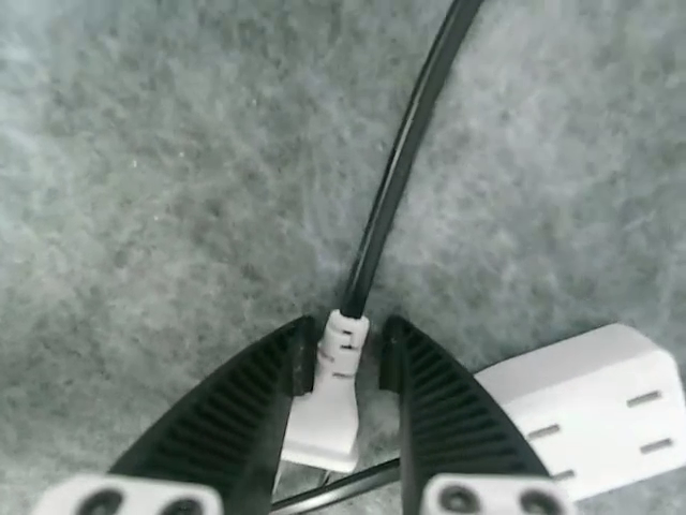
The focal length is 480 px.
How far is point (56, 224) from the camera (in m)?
0.113
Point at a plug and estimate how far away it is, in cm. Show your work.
Pixel: (327, 413)
Opposite edges: (316, 467), (348, 319)
Span in the image = √((348 - 316)² + (467 - 319)²) = 151 px
Real span ≈ 3.9 cm
Distance = focal length × real span / span in the image = 480 × 3.9 / 151 = 12.4 cm
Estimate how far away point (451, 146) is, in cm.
10.6
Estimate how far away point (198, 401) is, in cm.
9.3
